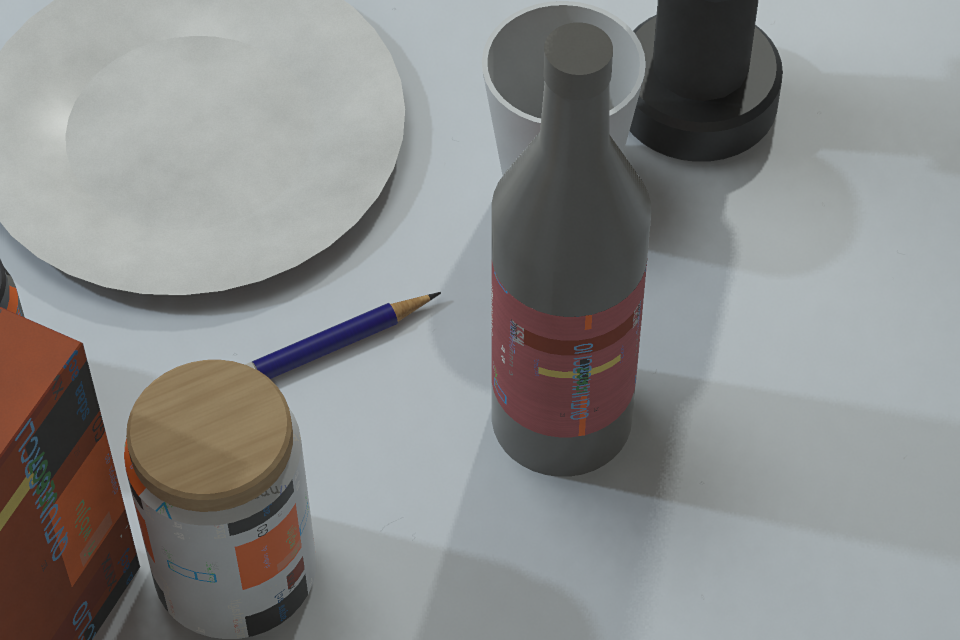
1. Which one is closer to the lens, the bottle at [568, 273] or the marker at [337, 336], in this image?
bottle
2. Is the distance from the camera to the spot at pixel [385, 148] smaller than the distance from the camera to the jar at [221, 498]? True or false?
False.
3. Is the camera more than 2.5 feet away from the plate at [192, 137]? True or false?
True.
4. What's the depth of the spot at pixel [214, 522] in this frame? Give it in feet. Roughly is fine. Number only.
4
